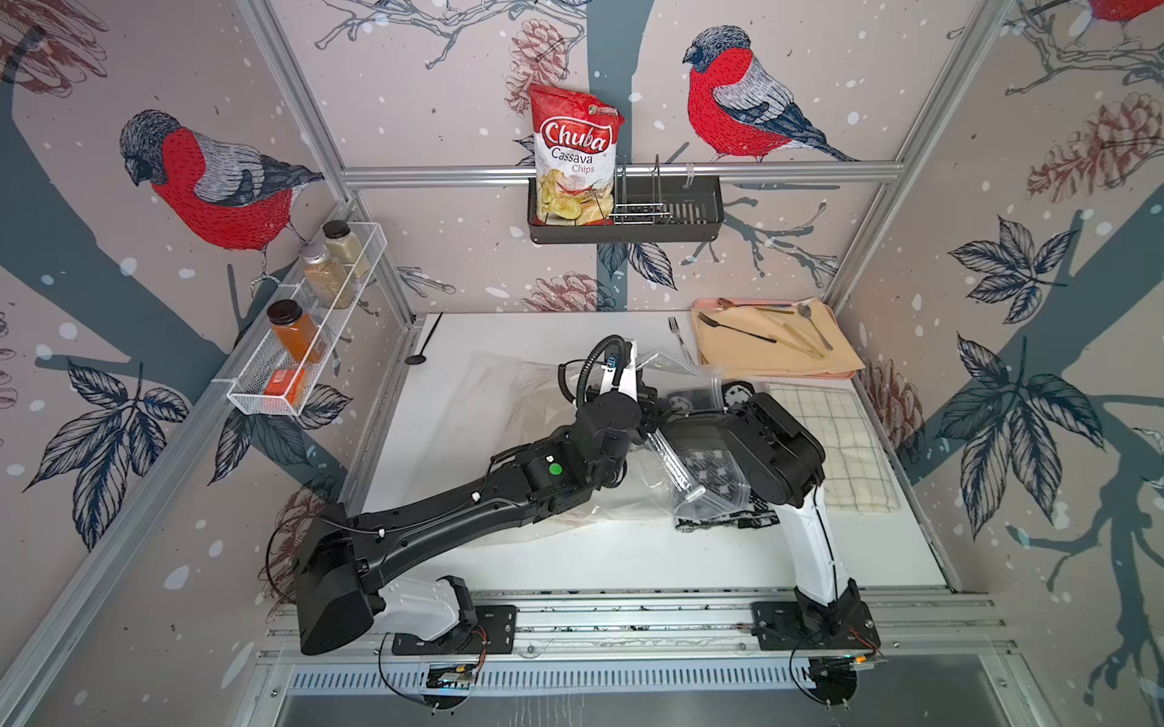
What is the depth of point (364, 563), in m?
0.406
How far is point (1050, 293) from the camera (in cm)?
66.3
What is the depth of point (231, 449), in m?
0.690
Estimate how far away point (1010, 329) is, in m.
0.720
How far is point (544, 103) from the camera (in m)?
0.777
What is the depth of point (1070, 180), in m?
0.631
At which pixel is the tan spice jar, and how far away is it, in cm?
(327, 278), 76.2 cm
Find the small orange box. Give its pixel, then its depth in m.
(281, 382), 0.682 m
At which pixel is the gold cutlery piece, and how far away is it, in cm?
(807, 347), 115.1 cm
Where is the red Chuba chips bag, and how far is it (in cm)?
(575, 136), 79.7 cm
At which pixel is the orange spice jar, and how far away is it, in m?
(291, 323), 0.667 m
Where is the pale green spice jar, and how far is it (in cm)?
(341, 243), 81.8 cm
